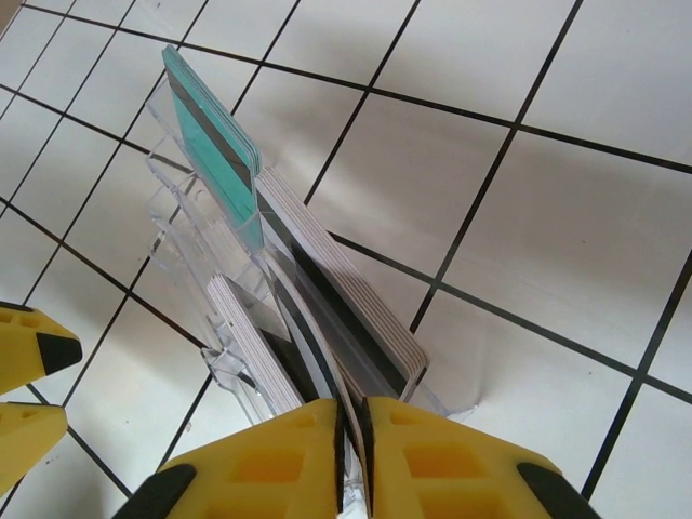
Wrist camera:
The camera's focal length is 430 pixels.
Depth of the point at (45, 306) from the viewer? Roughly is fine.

~34 cm

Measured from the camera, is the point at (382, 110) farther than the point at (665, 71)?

yes

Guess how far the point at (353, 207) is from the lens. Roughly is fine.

~26 cm

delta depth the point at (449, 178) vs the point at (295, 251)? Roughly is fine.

~11 cm

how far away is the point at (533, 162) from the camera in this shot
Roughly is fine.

~23 cm

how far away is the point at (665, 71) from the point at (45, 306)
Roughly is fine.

~45 cm

